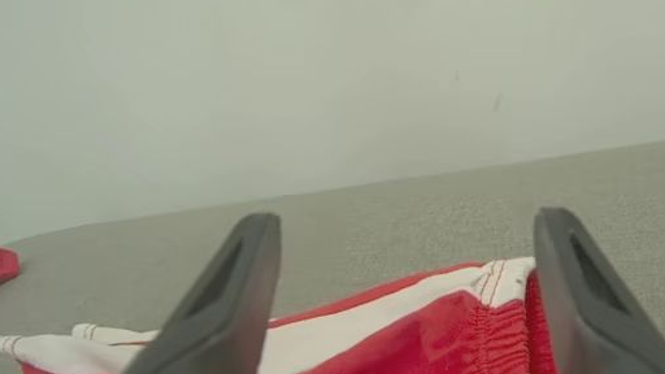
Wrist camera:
How much more distant than pixel 230,265 is pixel 564,122 in cm? Tell me briefly.
=> Estimated 49.9 cm.
distance from camera to pixel 107,116 in cm? Tell me briefly.
=> 80.0 cm from the camera.
Which is closest to the camera between pixel 75,353 and pixel 13,174? Tell me briefly.
=> Pixel 75,353, by the look of it.
If I drew a straight line from pixel 653,55 to pixel 75,353, how long would it be in cm? Tell me briefly.
=> About 51.1 cm, straight-line.
Pixel 653,55: more than 100 cm from the lens or not? (Y/N)
=> N
